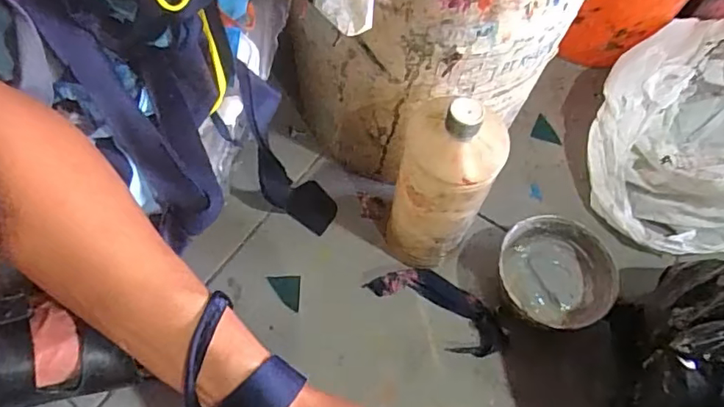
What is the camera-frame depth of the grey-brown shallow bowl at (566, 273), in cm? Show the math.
Edge pixels: (498, 273), (618, 273)
Real size across the view ≈ 12.3 cm
Apparent size = 618 - 498 = 120 px
Focal length ≈ 550 px
Depth = focal length · real size / apparent size = 550 · 12.3 / 120 = 56.4 cm
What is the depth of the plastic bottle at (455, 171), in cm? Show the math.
Edge pixels: (465, 97), (430, 267)
Real size across the view ≈ 16.3 cm
Apparent size = √((465 - 430)² + (267 - 97)²) = 174 px
Depth = focal length · real size / apparent size = 550 · 16.3 / 174 = 51.5 cm
